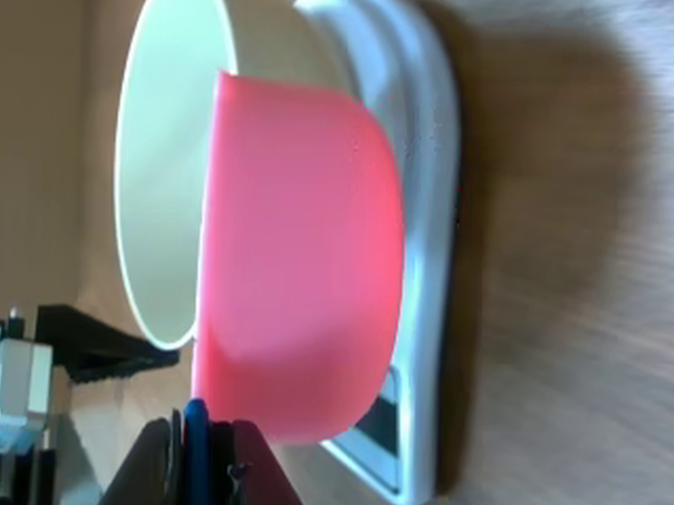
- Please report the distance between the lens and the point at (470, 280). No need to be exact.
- 28 cm.
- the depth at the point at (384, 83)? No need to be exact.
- 27 cm.
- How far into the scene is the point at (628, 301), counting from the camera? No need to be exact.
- 23 cm.
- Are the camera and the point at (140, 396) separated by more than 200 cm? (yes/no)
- No.
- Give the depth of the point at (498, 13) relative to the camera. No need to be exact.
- 27 cm.
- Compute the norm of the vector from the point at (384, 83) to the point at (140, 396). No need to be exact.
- 53 cm.
